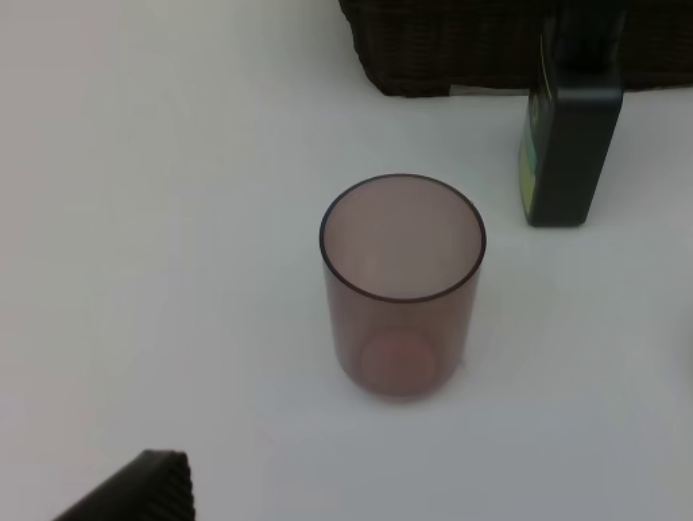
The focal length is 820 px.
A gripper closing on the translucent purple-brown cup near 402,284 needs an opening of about 70 millimetres.
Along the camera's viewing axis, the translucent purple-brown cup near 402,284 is 413 millimetres out.
